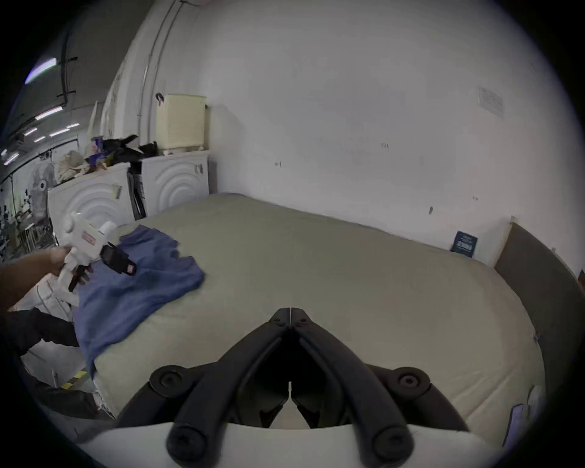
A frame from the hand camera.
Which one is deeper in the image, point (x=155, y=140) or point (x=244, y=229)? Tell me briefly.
Point (x=155, y=140) is farther.
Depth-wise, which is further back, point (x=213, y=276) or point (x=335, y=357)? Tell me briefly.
Looks like point (x=213, y=276).
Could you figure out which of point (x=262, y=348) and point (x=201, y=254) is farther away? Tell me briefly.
The more distant is point (x=201, y=254).
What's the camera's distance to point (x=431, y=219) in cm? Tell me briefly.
About 76.6 cm from the camera.
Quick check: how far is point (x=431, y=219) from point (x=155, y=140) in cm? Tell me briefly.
Roughly 203.1 cm in a straight line.
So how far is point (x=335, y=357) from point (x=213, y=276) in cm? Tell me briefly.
My estimate is 45.7 cm.
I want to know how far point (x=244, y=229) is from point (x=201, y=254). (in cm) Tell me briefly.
Around 23.9 cm, point to point.
